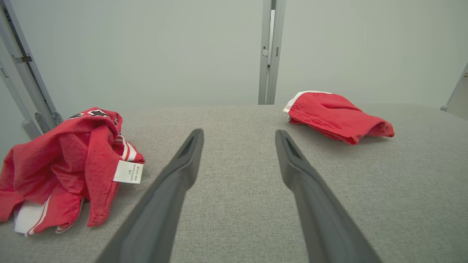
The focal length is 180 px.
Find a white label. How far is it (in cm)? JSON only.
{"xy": [129, 170], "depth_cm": 22.9}
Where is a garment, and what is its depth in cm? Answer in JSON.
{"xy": [317, 109], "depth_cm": 33.5}
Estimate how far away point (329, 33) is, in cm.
71.4
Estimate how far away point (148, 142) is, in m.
0.352
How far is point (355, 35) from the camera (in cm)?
71.8
